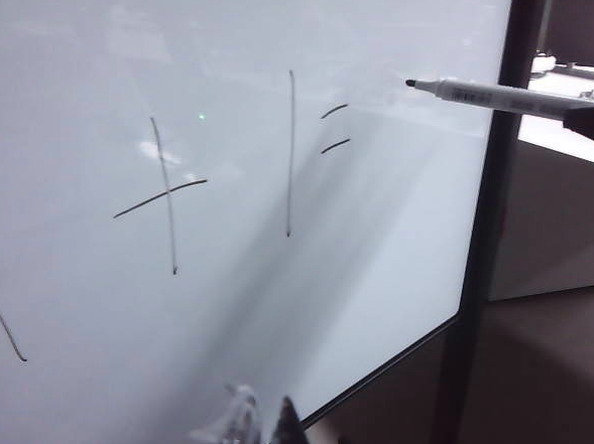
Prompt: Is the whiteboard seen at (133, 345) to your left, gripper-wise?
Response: yep

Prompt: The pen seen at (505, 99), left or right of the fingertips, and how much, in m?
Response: Estimate: 0.131 m to the right.

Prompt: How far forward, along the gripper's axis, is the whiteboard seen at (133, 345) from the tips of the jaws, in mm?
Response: Close to 171 mm.

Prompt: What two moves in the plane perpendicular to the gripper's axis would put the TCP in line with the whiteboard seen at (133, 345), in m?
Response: Shift 0.114 m to the left and 0.141 m down.

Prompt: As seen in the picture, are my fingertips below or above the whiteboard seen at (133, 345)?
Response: The fingertips appear below the whiteboard seen at (133, 345) in the picture.

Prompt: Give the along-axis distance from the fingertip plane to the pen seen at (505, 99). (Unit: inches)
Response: 9.2 in.

